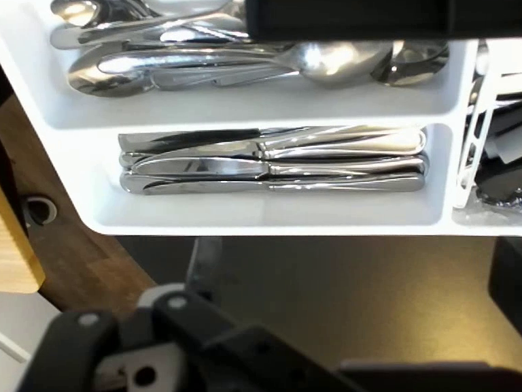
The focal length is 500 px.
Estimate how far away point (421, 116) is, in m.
0.300
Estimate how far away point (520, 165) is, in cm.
32.2
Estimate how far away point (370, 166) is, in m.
0.370
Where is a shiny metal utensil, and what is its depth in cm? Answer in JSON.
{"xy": [402, 182], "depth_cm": 37.1}
